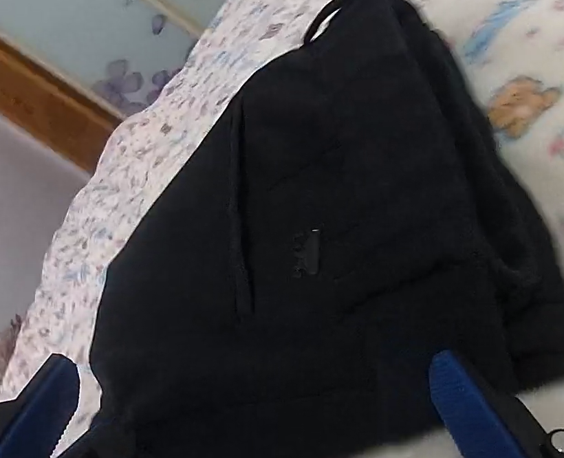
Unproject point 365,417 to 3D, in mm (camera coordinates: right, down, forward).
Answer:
(26, 58, 120)

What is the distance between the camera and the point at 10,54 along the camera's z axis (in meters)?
1.977

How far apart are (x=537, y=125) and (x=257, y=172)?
0.129m

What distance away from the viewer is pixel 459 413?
0.289ft

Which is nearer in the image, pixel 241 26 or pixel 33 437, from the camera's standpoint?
pixel 33 437

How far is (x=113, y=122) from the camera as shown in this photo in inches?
92.23

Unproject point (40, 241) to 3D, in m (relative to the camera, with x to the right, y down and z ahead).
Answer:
(-1.741, 0.090, 2.725)

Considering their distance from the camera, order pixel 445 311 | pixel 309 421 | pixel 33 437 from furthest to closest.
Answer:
1. pixel 309 421
2. pixel 445 311
3. pixel 33 437

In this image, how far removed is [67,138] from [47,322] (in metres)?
2.780

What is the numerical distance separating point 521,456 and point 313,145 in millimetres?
147

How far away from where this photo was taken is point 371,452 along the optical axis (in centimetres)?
11.9

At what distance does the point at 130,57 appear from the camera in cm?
209.7

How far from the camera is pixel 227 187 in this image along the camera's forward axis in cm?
21.7

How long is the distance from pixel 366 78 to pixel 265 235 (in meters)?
0.080

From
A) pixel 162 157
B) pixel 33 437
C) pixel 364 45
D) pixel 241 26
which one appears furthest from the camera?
pixel 241 26

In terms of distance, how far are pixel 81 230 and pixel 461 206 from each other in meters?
0.971

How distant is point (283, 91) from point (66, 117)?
323.7cm

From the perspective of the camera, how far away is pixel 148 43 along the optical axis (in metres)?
2.040

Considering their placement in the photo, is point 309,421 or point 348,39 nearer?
point 309,421

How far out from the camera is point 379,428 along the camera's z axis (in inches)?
4.58

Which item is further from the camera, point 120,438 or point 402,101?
point 120,438

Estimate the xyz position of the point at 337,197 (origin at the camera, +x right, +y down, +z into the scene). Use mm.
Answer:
(21, -12, 161)

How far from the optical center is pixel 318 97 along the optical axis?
18.3 centimetres
